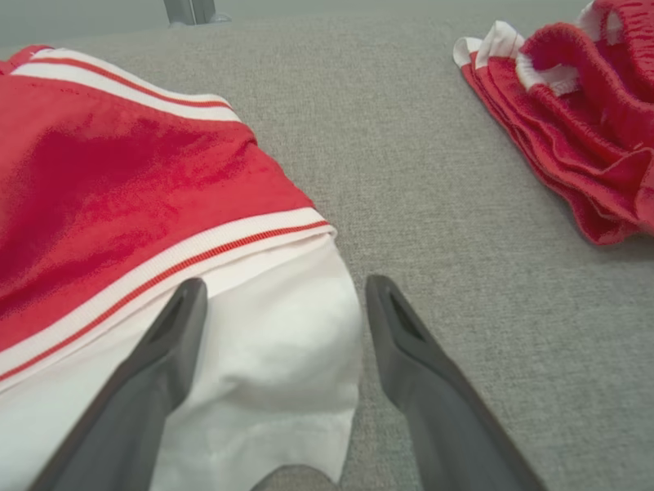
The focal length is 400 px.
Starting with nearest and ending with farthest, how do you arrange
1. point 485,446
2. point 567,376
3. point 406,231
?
point 485,446
point 567,376
point 406,231

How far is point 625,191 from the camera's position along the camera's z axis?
0.161 meters

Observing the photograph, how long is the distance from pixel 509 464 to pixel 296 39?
0.271 metres

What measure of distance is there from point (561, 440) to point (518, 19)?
0.958 feet

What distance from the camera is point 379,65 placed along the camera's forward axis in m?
0.250

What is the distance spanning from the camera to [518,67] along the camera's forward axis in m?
0.211

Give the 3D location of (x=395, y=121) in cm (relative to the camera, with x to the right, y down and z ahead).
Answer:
(3.4, -6.4, 21.4)

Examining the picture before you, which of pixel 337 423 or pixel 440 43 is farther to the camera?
pixel 440 43

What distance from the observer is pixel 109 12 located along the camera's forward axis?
526mm

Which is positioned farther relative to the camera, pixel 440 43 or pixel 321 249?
pixel 440 43

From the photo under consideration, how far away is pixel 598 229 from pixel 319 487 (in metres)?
0.142

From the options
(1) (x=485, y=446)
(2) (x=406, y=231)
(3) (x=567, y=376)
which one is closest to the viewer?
(1) (x=485, y=446)

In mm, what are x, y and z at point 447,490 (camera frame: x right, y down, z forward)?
(20, 40, 67)

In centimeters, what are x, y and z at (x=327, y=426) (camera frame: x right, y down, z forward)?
(0.0, 5.6, 12.2)

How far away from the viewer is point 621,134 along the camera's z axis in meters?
0.175

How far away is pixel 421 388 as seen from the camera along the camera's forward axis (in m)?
0.080

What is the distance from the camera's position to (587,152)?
0.192 meters

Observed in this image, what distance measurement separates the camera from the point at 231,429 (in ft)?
0.349

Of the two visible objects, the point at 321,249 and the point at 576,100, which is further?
the point at 576,100

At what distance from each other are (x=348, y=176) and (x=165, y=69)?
14.6 cm

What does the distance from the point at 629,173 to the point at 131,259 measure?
0.180m

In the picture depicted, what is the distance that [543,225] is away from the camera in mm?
177

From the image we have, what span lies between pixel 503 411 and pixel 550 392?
18mm
